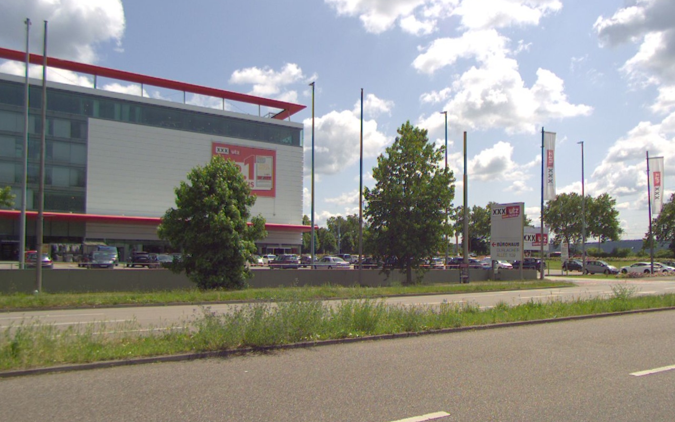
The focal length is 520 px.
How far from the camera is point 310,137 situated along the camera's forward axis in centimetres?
3760

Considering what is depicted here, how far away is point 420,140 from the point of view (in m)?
33.5

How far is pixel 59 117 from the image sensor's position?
76.8 m

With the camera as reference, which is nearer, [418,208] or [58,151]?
[418,208]

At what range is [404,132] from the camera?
32682mm

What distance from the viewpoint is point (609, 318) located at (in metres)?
10.8

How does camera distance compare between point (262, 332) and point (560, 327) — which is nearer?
point (262, 332)

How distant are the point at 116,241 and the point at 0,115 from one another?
21.9 metres

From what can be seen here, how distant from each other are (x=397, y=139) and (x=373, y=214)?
15.9 feet

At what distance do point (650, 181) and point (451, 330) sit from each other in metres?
47.8

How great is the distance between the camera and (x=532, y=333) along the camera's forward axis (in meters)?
8.83

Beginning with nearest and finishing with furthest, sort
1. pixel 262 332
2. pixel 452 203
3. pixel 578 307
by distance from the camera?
pixel 262 332
pixel 578 307
pixel 452 203

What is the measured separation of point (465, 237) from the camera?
3429cm

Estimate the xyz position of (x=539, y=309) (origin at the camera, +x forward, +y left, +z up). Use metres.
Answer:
(11.38, -4.52, -2.11)

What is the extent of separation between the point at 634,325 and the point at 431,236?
23202mm

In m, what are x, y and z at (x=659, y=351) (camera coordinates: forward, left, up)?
(7.37, -4.73, -1.98)

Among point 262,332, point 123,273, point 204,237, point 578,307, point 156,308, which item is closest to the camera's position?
point 262,332

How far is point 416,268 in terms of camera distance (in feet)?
114

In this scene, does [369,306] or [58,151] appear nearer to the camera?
[369,306]

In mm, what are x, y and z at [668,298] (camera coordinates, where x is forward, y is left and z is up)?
(13694, -8969, -2271)

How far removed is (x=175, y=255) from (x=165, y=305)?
9.97 meters

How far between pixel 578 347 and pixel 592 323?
2.76m

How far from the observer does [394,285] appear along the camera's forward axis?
25863 mm
